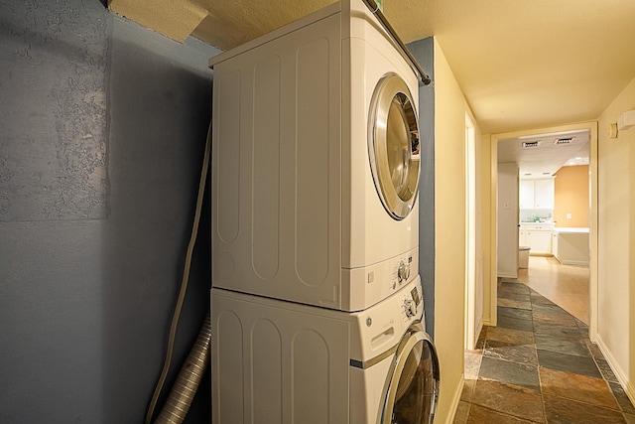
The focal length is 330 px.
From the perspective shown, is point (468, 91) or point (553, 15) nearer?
point (553, 15)

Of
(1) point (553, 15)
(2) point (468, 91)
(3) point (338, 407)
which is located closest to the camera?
(3) point (338, 407)

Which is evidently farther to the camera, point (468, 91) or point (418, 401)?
point (468, 91)

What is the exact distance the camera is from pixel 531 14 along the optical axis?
145 centimetres

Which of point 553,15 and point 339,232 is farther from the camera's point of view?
point 553,15

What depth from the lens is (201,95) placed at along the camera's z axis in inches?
62.4

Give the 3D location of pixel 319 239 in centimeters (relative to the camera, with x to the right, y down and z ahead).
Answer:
(1, 9, 105)

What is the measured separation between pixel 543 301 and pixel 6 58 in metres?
5.80

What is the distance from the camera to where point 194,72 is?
5.12 feet

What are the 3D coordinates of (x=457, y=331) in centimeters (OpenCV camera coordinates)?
(94, 80, 223)

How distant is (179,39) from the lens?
1.46 meters

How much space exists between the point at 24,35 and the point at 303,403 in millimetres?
1456

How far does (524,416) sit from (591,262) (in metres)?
1.92

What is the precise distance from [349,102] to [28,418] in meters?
1.40

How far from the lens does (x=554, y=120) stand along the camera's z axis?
329cm

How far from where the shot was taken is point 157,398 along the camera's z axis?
54.3 inches

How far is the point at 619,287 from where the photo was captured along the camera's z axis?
2.53 m

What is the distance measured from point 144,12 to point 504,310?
4811 mm

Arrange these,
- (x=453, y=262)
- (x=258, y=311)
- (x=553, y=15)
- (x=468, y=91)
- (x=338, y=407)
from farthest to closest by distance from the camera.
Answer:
(x=468, y=91) → (x=453, y=262) → (x=553, y=15) → (x=258, y=311) → (x=338, y=407)

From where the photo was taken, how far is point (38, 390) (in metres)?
1.07

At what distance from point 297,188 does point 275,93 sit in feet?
1.14

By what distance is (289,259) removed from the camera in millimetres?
1124

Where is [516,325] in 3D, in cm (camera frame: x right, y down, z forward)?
(227, 129, 380)
